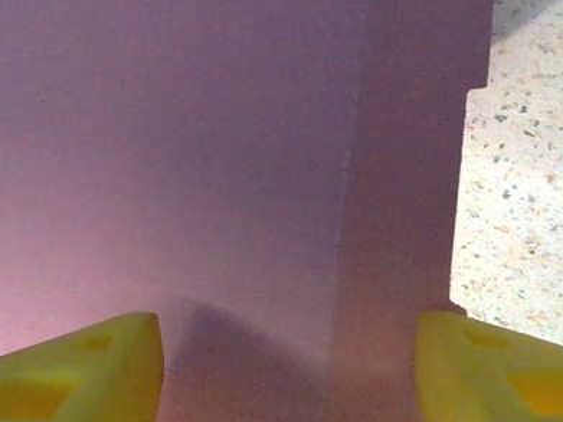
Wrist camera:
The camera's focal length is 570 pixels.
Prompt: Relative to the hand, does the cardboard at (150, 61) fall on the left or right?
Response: left

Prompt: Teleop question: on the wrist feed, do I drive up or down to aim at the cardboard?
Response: up

